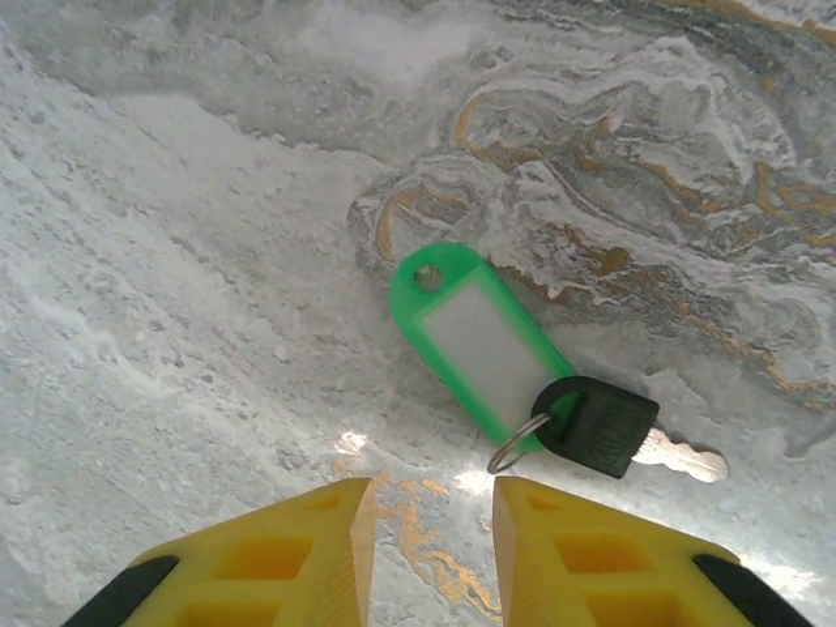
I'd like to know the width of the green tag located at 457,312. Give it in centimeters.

About 2.2cm.

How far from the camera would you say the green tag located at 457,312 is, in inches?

The camera is 4.1in from the green tag located at 457,312.

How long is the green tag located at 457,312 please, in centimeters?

Looks like 3.9cm.

